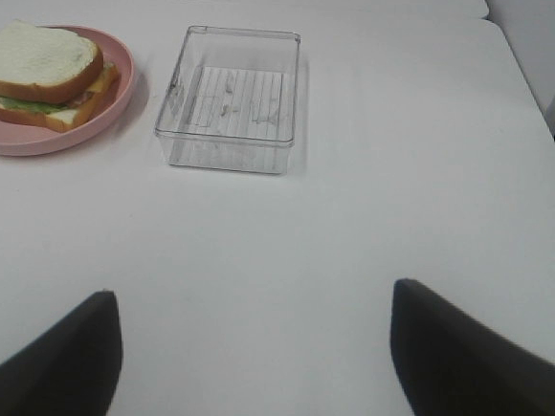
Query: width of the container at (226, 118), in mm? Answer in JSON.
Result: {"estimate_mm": 144}
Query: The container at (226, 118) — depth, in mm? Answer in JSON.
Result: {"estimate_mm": 532}
